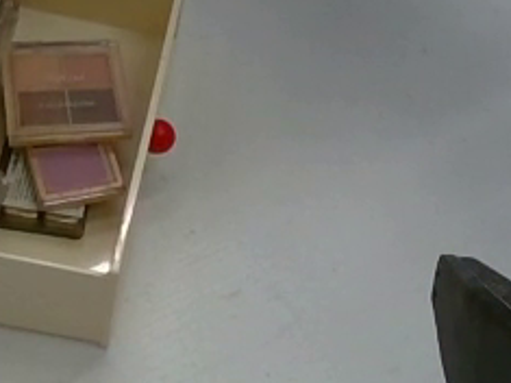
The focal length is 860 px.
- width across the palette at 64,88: 64 millimetres
